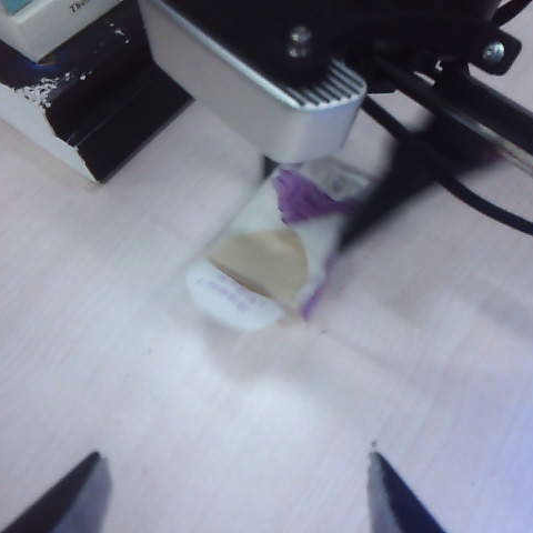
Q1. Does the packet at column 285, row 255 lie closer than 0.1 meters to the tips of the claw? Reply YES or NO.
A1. NO

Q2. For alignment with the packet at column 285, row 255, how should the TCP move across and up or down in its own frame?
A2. right 0.009 meters / down 0.029 meters

